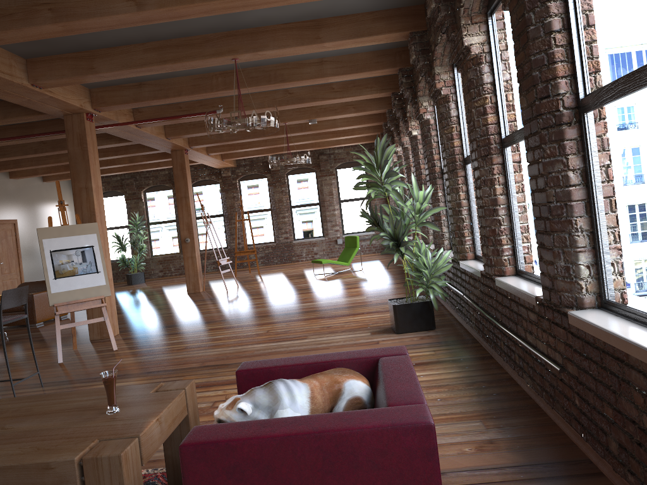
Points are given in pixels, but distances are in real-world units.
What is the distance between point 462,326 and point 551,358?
2.71 m

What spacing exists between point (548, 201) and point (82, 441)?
95.7 inches

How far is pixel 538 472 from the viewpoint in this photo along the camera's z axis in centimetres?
262

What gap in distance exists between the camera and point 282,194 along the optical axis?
658 inches

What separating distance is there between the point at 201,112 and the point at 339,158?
8580 mm

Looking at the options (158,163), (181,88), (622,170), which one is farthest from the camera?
(158,163)

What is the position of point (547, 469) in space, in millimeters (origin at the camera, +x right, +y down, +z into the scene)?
(1052, 1189, 2630)

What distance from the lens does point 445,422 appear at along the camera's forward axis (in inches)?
131

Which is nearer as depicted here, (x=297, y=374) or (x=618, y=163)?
(x=618, y=163)

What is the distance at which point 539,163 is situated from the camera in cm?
299

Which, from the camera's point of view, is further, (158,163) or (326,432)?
(158,163)

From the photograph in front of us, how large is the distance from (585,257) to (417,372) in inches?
78.5

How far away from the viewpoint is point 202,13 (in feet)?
15.5

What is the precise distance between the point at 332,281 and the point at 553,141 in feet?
28.1

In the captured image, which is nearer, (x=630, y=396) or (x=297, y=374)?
(x=630, y=396)

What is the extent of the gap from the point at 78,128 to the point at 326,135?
21.8 ft

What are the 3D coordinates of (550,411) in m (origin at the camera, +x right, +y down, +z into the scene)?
(1.32, 1.13, 3.25)

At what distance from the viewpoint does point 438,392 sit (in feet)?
12.7

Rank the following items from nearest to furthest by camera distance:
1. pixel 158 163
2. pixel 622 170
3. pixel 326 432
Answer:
1. pixel 326 432
2. pixel 622 170
3. pixel 158 163

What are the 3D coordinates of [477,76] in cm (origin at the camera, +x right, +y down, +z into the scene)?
(119, -108, 433)

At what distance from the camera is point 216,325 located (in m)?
7.63

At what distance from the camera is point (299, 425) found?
1.93m

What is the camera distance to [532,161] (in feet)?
10.2
